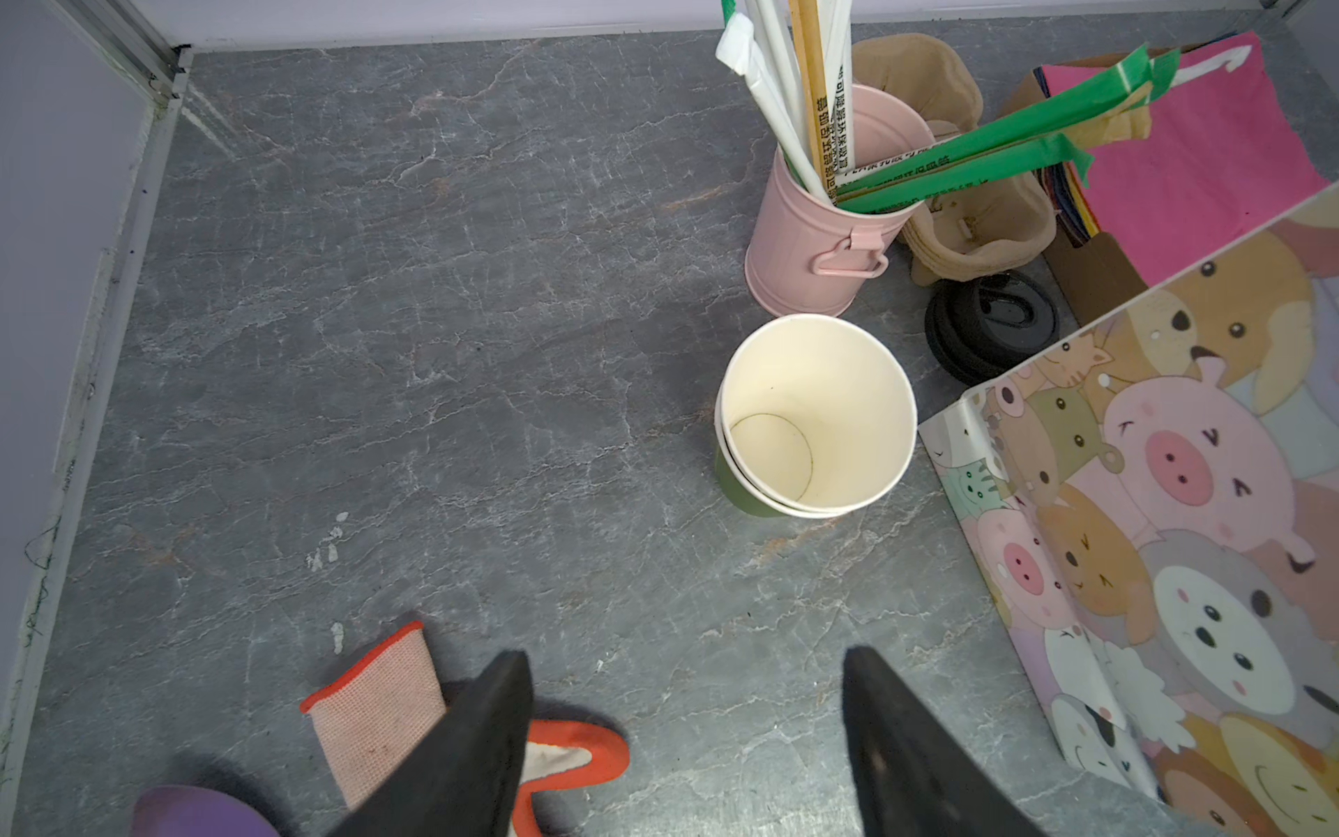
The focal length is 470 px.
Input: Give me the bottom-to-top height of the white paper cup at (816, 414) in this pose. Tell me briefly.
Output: Its top is 12.2 cm up.
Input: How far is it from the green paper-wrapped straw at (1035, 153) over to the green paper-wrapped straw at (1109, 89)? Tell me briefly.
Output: Best guess: 2.9 cm.
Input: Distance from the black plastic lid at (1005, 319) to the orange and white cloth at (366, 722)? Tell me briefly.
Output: They're about 47.1 cm apart.
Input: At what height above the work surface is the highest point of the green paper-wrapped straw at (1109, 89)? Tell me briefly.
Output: Its top is 20.3 cm up.
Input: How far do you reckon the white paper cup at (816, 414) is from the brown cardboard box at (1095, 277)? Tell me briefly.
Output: 26.2 cm or so.
